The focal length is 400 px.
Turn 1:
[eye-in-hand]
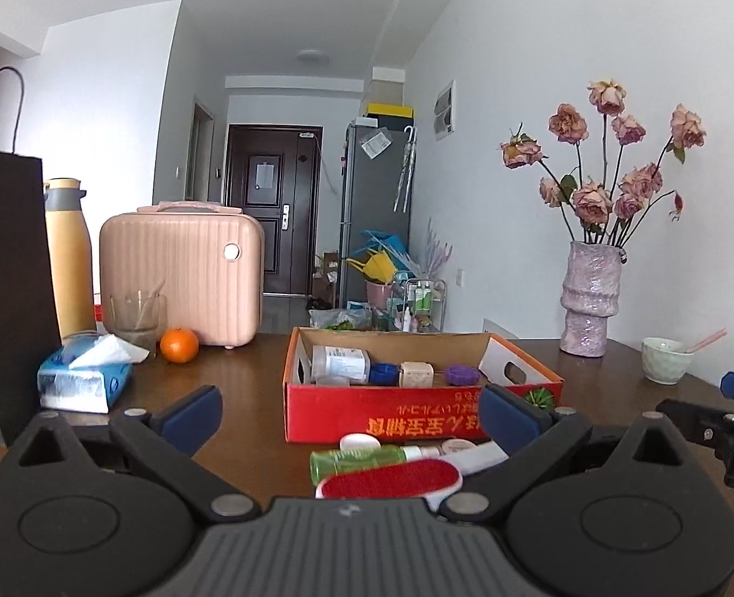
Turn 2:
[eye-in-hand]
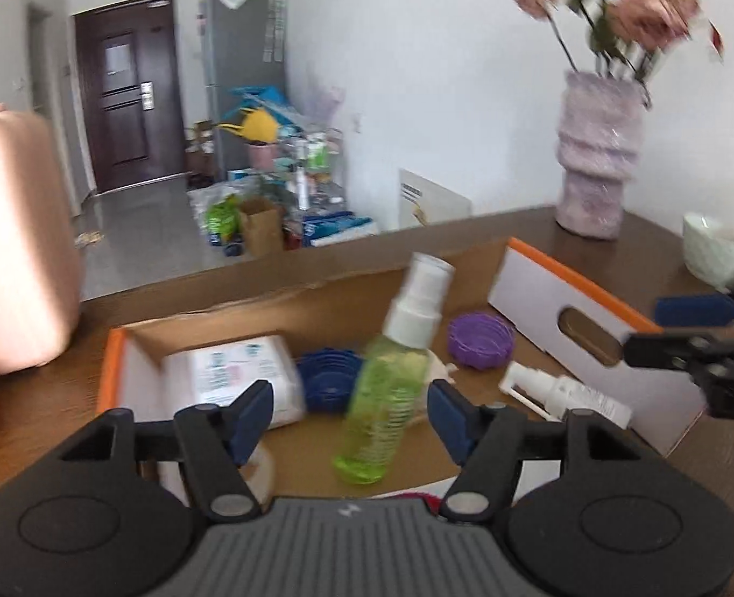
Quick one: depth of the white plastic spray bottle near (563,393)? It's about 241 mm away.
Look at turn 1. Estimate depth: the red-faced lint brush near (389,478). It's roughly 317 mm from the lens.
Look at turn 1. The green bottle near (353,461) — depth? It's 343 mm away.
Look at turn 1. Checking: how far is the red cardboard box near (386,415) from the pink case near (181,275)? Somewhere around 432 mm.
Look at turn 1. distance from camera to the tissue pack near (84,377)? Estimated at 384 mm.
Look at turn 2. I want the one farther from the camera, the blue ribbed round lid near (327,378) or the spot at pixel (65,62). Farther: the spot at pixel (65,62)
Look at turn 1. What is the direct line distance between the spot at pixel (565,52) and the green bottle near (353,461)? Around 1414 mm, point to point.
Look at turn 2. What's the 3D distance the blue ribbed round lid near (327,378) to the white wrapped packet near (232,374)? About 65 mm, straight-line.
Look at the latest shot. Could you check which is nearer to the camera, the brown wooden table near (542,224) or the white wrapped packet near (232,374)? The white wrapped packet is the nearer one.
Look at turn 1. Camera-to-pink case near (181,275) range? Its depth is about 632 mm.
